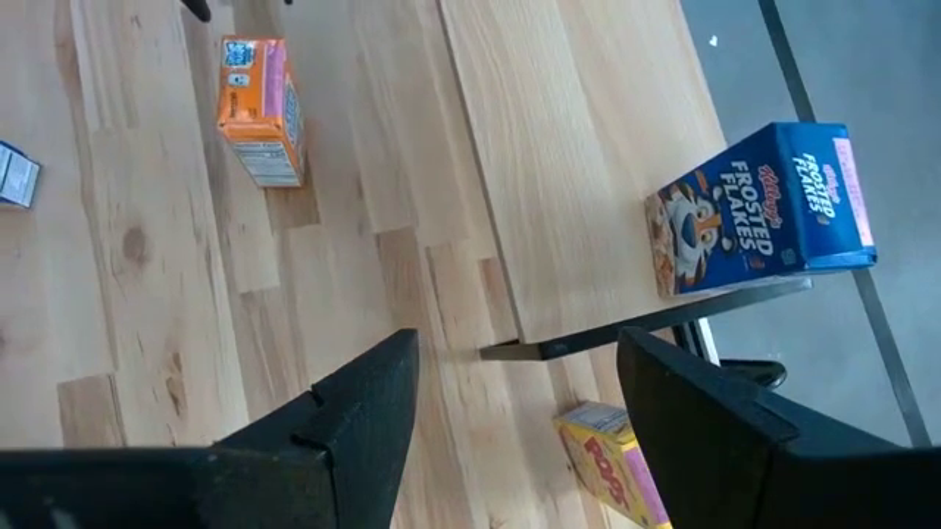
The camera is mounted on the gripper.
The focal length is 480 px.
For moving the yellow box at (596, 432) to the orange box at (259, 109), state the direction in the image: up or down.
up
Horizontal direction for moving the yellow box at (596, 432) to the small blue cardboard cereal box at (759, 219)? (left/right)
right
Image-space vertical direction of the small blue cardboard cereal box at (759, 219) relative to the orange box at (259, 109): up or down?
down
